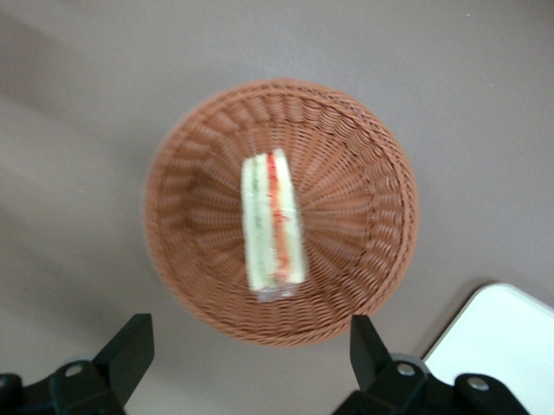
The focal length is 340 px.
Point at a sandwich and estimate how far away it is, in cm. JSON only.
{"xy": [273, 222], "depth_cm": 31.3}
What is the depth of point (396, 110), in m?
0.381
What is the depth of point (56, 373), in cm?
10.2
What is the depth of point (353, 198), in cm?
39.0
